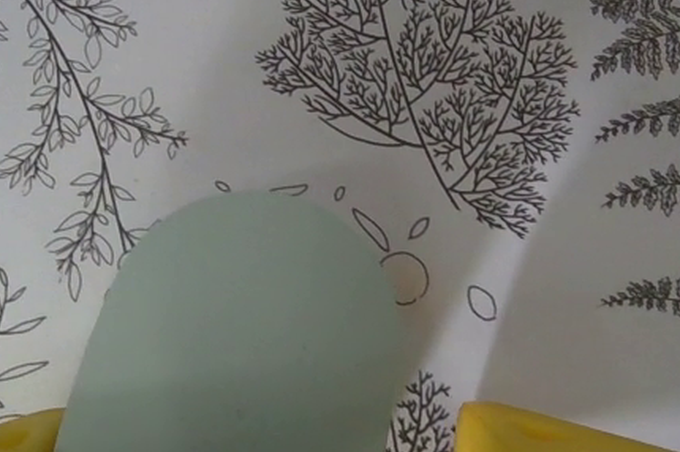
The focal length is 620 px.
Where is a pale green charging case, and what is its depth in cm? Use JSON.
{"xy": [245, 367], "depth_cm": 7.7}
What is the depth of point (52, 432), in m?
0.083
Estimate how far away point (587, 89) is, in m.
0.117
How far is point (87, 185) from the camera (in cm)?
11.2
